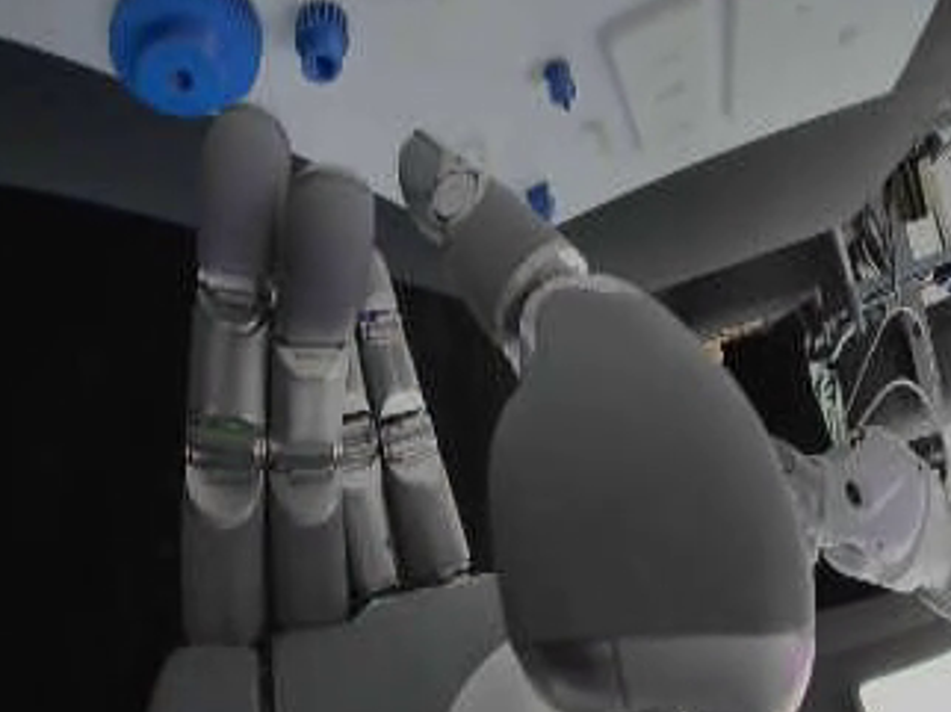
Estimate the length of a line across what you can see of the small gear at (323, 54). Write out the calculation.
Physical span ≈ 2.6 cm
Edge pixels: (323, 1), (323, 84)
Apparent span = 84 − 1 = 83 px
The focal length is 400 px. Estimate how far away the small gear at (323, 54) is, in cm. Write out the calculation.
Distance = focal length × physical span ÷ apparent span = 400 × 2.6 ÷ 83 = 12.5 cm
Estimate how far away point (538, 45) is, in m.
0.162
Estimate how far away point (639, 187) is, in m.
0.299
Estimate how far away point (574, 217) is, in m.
0.353
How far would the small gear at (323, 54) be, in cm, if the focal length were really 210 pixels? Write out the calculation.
Distance = focal length × physical span ÷ apparent span = 210 × 2.6 ÷ 83 = 6.6 cm
